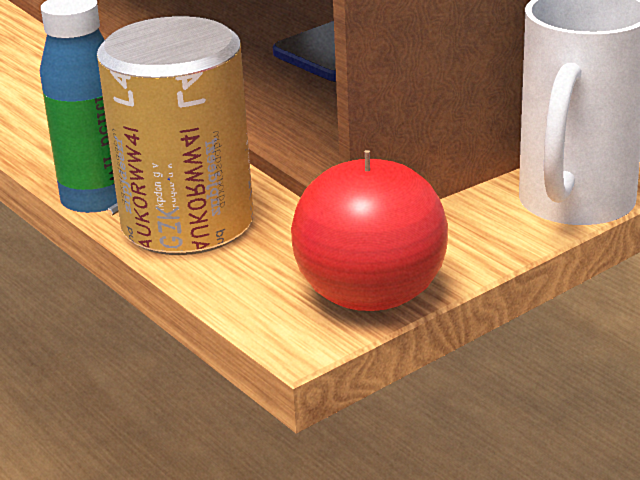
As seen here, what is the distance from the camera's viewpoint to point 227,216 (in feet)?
2.358

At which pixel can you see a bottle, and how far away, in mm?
(76, 105), 734 mm

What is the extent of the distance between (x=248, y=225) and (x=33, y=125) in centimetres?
20.9

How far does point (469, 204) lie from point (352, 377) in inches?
6.23

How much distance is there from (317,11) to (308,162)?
0.794 ft

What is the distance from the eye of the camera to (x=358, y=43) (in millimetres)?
684

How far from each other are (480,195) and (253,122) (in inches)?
6.23

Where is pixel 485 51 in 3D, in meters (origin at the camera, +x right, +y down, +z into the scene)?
(0.091, -0.103, 0.738)

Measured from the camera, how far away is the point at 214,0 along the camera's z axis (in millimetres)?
1026

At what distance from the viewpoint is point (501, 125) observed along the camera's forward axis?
0.769m

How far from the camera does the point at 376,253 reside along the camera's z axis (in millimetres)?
627

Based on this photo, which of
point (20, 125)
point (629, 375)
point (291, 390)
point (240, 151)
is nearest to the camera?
point (291, 390)

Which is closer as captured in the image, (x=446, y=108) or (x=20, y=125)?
(x=446, y=108)

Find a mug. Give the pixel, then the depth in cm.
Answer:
(591, 108), 69.7 cm

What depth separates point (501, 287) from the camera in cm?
69.1

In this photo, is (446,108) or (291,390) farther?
(446,108)

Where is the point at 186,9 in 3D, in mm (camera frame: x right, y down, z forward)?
(-100, -173, 1012)

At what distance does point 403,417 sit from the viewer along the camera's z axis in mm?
1579

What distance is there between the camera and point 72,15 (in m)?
0.715
